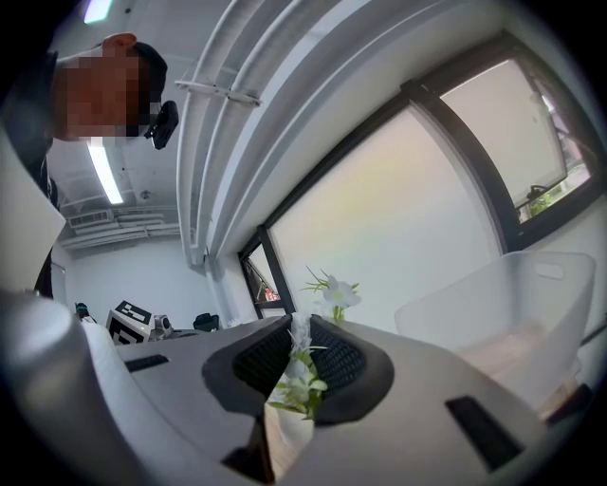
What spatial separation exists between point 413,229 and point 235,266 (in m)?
2.10

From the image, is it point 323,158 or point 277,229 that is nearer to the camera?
point 323,158

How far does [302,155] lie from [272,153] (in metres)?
0.18

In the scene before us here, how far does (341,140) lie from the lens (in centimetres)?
71.5

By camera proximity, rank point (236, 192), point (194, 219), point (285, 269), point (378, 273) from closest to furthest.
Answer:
point (378, 273) → point (236, 192) → point (285, 269) → point (194, 219)

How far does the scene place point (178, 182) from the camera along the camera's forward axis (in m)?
0.75

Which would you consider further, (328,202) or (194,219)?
(194,219)

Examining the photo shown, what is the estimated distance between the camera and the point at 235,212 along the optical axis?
1311mm

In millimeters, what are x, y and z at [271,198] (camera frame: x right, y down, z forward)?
(-254, -344, 1080)

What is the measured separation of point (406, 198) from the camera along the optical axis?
608 millimetres

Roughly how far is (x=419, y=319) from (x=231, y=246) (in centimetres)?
191.5

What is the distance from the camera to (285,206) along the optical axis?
1.18m

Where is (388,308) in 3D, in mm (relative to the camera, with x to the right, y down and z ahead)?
(492, 387, 726)

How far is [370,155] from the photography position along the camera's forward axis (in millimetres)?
691

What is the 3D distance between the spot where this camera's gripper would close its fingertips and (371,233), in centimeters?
77.0

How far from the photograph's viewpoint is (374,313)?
2.602 ft

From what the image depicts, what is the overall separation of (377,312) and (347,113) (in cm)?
111.3

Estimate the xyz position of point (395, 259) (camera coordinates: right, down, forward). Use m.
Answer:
(0.481, 0.089, 0.684)

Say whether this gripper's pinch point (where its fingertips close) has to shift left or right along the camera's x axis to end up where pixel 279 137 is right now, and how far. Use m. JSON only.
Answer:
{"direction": "left", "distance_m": 0.141}

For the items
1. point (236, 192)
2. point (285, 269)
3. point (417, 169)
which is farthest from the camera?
point (285, 269)

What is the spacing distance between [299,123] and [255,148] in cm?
36.3

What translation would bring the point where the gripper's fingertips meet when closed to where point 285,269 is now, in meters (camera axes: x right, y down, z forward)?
(-0.174, 0.208, 1.294)

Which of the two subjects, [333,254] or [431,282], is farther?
[333,254]

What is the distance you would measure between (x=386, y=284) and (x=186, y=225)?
1774mm

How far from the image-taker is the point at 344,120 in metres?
0.58

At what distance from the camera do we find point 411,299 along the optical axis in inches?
24.91

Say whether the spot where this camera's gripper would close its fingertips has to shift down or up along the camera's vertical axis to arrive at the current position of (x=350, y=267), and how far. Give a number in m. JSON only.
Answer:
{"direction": "down", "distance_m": 0.103}
